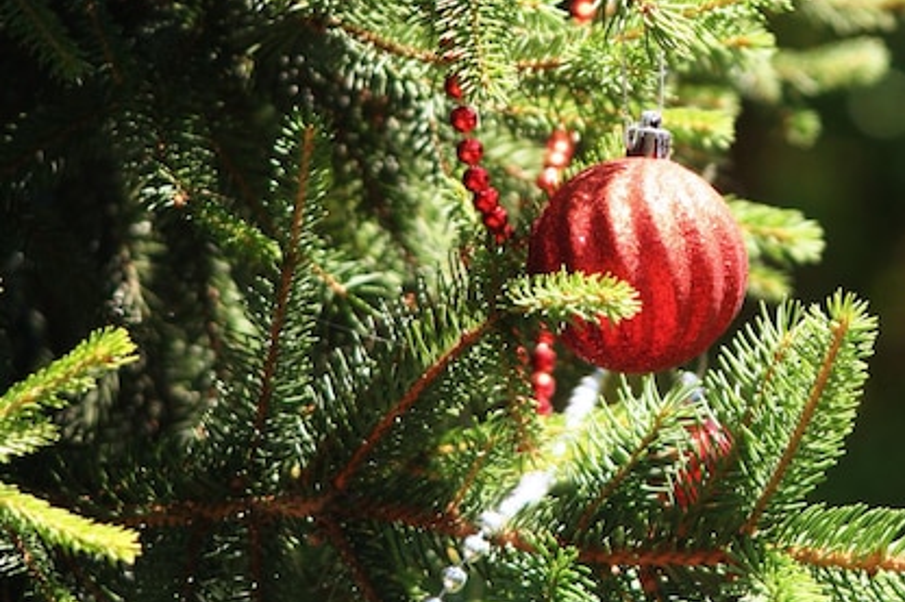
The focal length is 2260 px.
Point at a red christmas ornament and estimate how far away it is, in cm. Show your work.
Pixel: (647, 255)
Edge pixels: (631, 129), (679, 364)
Size in the image = √((679 - 631)² + (364 - 129)²) = 240 px
Real size ≈ 6.9 cm
Distance = focal length × real size / size in the image = 2260 × 6.9 / 240 = 65.0 cm
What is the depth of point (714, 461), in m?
0.646
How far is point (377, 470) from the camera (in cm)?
65.1
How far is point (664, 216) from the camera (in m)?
0.647
